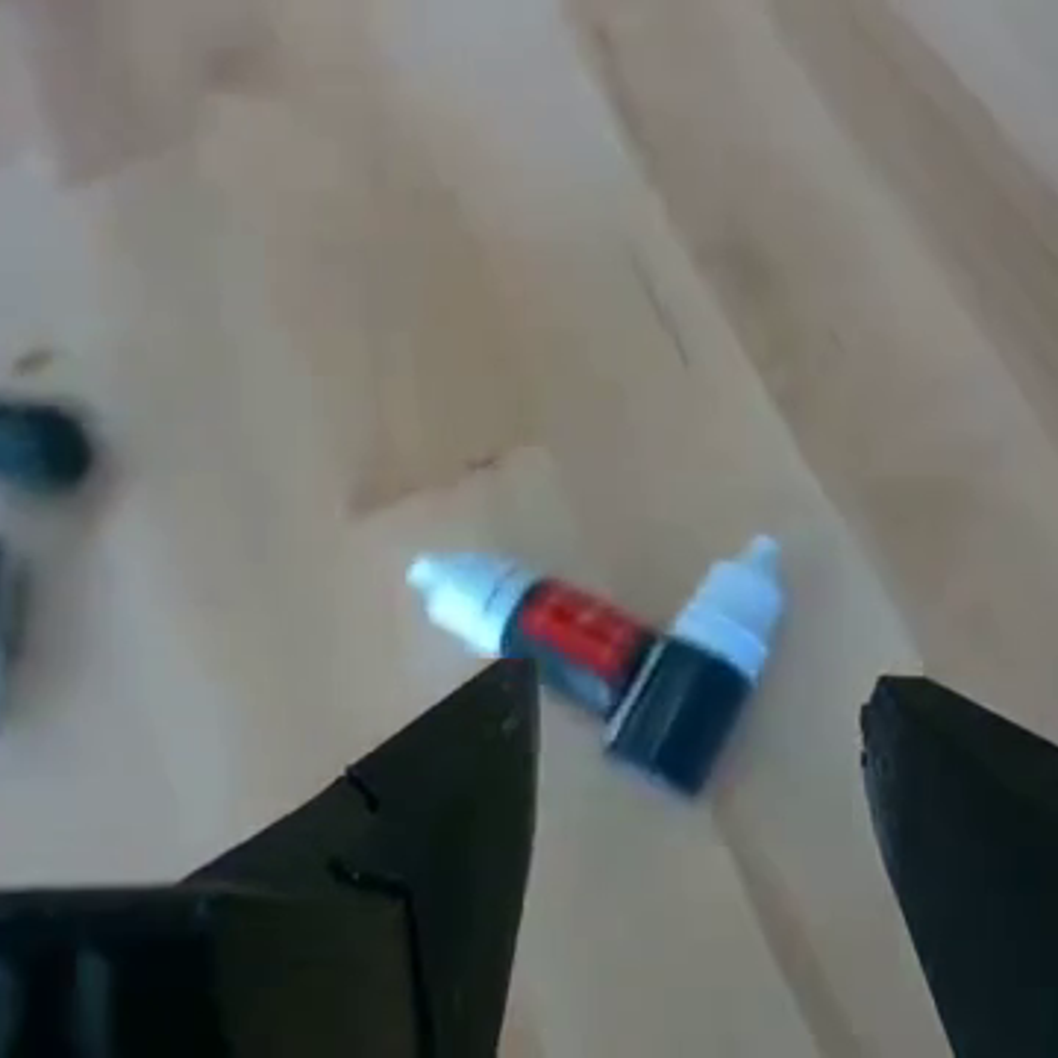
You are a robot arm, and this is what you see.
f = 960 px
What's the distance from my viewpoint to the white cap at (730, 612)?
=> The white cap at (730, 612) sits about 16.7 cm away.
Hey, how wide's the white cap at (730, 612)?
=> Probably around 1.5 cm.
